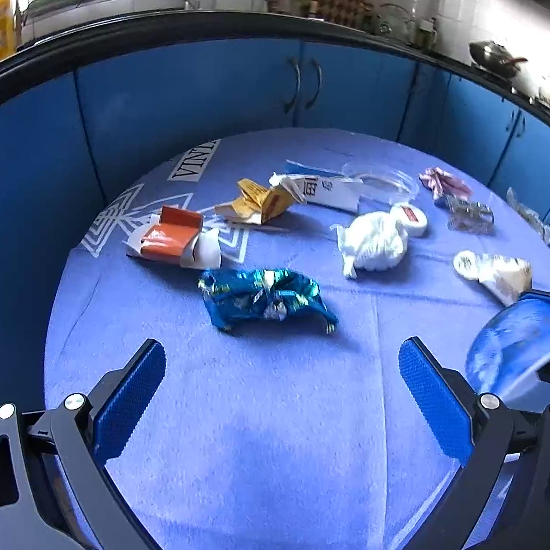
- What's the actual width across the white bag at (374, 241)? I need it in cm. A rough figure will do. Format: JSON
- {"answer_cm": 5}
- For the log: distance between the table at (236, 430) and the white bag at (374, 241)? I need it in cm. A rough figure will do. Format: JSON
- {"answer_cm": 16}
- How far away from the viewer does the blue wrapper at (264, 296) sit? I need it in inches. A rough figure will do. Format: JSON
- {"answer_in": 6}
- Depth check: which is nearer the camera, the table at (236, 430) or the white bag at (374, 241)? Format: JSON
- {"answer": "table"}
